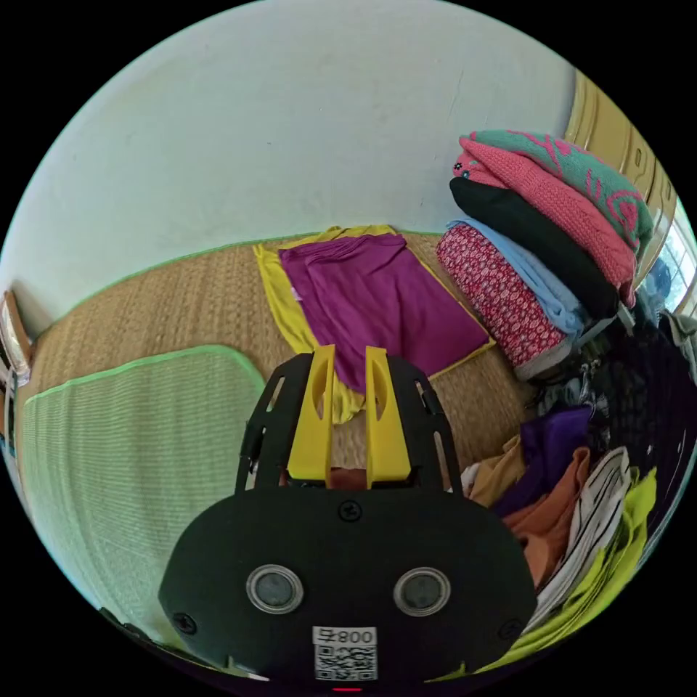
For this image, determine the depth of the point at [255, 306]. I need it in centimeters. Somewhere near 44.4 centimeters.
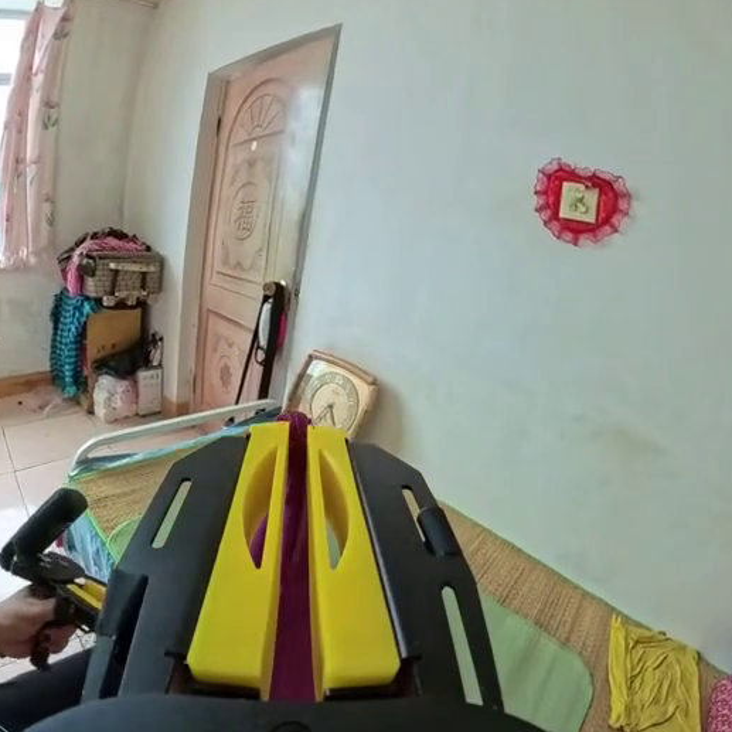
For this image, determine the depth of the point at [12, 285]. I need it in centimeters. Somewhere near 220.6 centimeters.
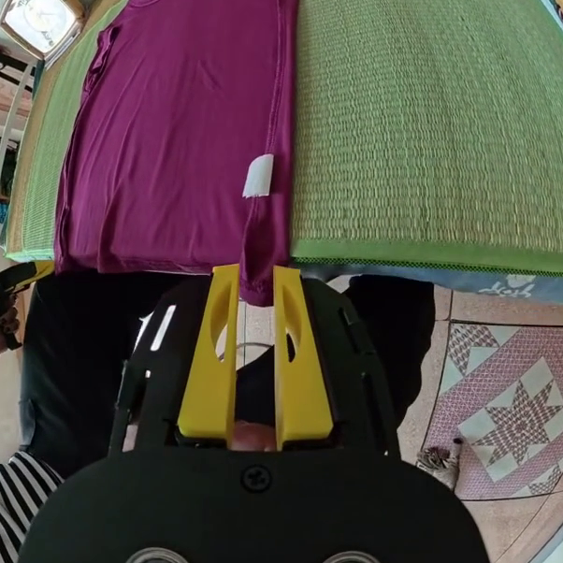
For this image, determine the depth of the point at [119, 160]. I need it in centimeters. Somewhere near 30.9 centimeters.
